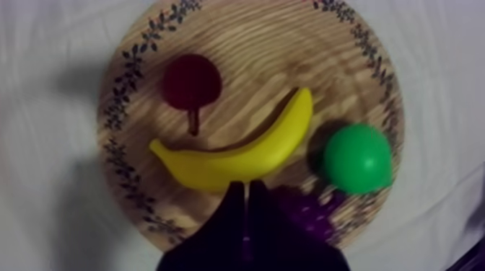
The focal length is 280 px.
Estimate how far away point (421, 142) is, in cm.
31.5
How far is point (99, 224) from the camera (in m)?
0.265
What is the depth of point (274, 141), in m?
0.245
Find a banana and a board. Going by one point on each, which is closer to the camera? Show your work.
Banana: pixel (238, 155), depth: about 24.5 cm
Board: pixel (252, 65), depth: about 27.0 cm
Comparison: 24.5 < 27.0
Closer to the camera: banana
